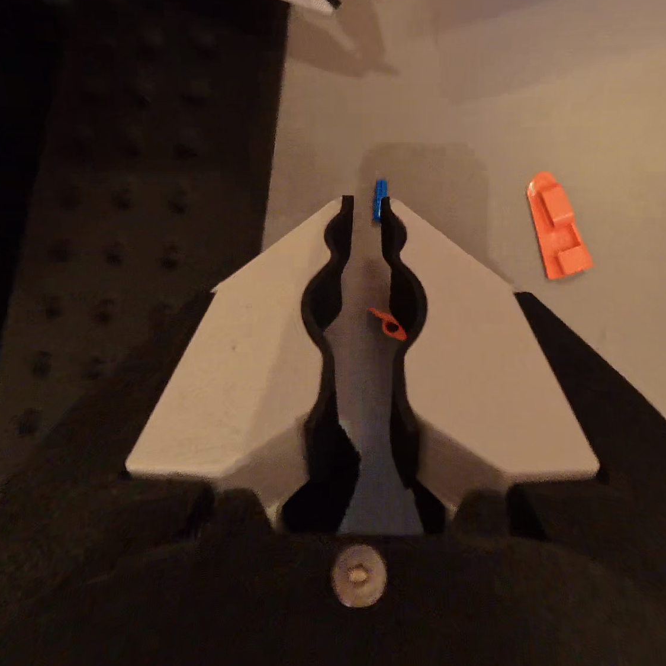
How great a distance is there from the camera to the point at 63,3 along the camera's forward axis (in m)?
0.224

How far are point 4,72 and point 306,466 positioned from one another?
24.3 cm

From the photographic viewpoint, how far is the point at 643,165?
0.155 m

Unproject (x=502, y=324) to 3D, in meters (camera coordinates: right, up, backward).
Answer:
(0.031, 0.002, -0.086)

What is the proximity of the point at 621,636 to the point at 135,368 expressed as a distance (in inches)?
2.82

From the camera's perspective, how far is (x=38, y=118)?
0.223 metres

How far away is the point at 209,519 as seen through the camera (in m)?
0.067

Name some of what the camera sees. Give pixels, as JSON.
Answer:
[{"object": "small blue pin", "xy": [378, 198]}]

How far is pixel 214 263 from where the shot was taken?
0.178 metres

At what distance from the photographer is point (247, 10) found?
0.176 meters

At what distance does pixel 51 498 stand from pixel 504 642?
0.055 metres

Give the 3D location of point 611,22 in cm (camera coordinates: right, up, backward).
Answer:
(10.6, 11.8, -15.6)

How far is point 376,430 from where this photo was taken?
0.593ft

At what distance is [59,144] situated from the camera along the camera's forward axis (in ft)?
0.632

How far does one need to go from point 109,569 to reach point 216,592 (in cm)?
1.4
